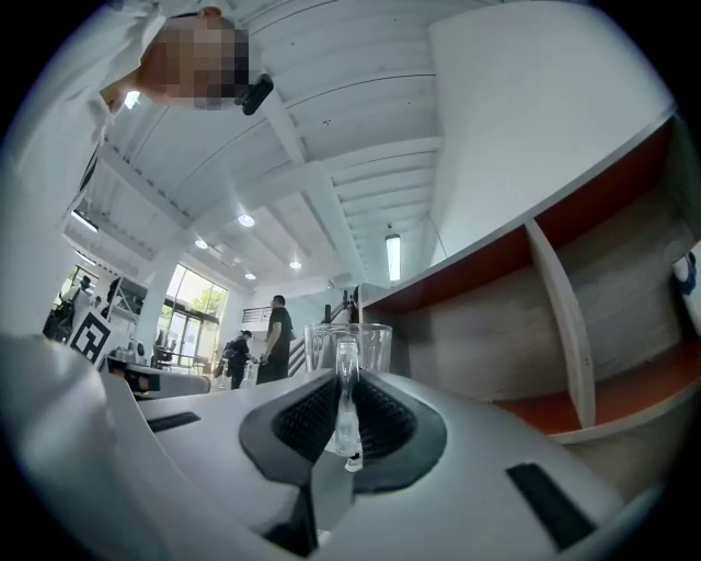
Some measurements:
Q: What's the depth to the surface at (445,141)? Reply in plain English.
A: The camera sees the surface at (445,141) at a depth of 1.039 m.
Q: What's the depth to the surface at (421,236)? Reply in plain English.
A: The camera sees the surface at (421,236) at a depth of 2.440 m.
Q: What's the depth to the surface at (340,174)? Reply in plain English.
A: The camera sees the surface at (340,174) at a depth of 1.576 m.
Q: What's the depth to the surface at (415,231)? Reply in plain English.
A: The camera sees the surface at (415,231) at a depth of 2.363 m.
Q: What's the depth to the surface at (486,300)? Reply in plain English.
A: The camera sees the surface at (486,300) at a depth of 0.228 m.
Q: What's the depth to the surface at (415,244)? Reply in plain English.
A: The camera sees the surface at (415,244) at a depth of 2.643 m.
